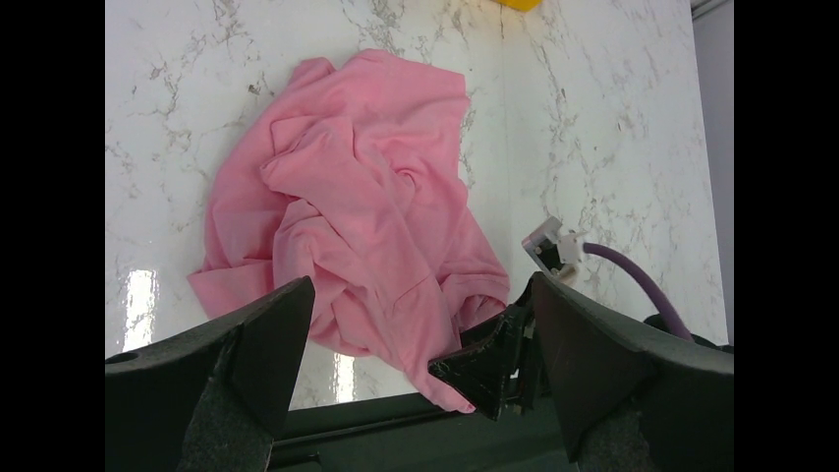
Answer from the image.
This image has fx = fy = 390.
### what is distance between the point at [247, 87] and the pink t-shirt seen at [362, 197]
5.7 inches

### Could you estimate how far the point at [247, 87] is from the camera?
13.4 inches

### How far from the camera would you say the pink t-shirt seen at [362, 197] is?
13.0 inches

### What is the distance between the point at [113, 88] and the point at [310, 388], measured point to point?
11.3 inches

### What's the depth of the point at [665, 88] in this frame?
27.5 inches

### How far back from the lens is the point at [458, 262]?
16.7 inches

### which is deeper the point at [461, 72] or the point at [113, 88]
the point at [461, 72]

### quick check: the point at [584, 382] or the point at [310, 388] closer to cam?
the point at [584, 382]

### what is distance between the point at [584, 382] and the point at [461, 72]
17.1 inches

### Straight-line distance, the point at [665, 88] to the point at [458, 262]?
22.6 inches

